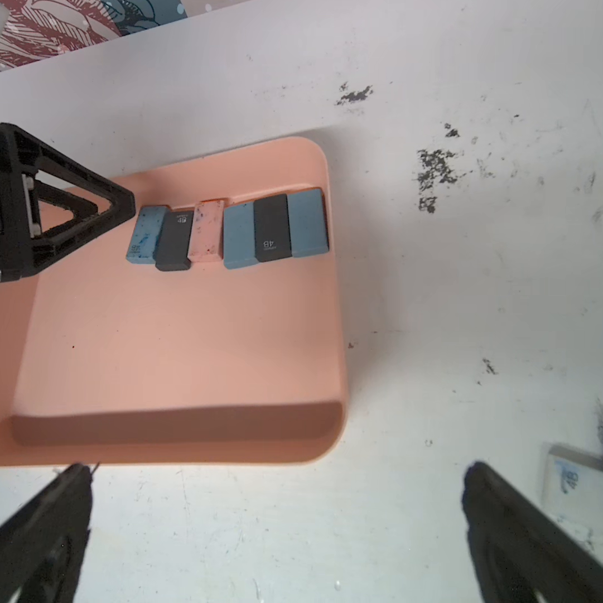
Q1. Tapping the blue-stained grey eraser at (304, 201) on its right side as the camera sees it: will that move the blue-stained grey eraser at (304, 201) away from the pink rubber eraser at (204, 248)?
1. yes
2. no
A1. 2

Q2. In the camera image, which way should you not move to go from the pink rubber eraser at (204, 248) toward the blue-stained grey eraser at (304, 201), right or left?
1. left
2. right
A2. 1

